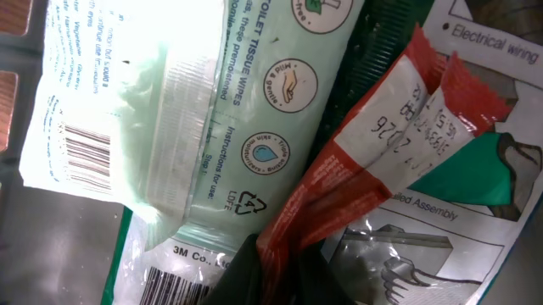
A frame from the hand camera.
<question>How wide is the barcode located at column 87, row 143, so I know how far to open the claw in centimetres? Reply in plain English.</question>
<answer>Approximately 1.2 centimeters.</answer>
